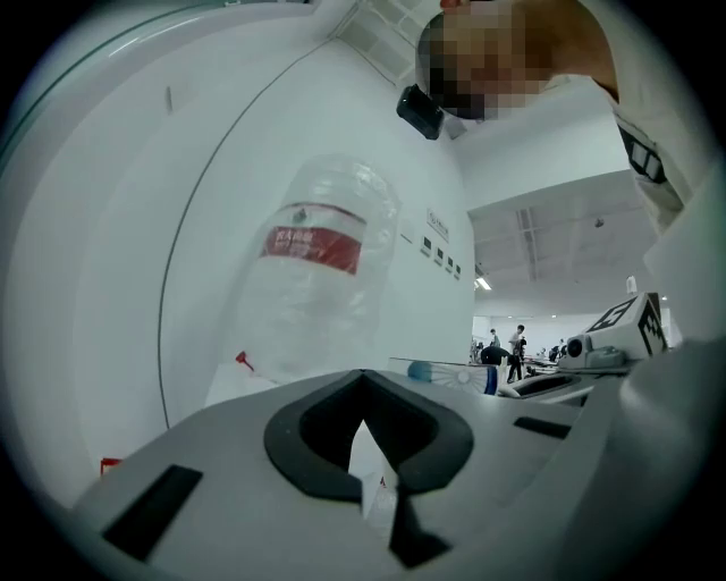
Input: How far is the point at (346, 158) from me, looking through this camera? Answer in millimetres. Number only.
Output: 289
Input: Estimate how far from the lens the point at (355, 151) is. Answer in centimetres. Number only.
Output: 58.3
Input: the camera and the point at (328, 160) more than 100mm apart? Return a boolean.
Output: True
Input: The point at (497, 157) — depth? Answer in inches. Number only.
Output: 46.6
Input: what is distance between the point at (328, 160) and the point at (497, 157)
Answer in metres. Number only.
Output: 1.998
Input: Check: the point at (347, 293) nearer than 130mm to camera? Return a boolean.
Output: False
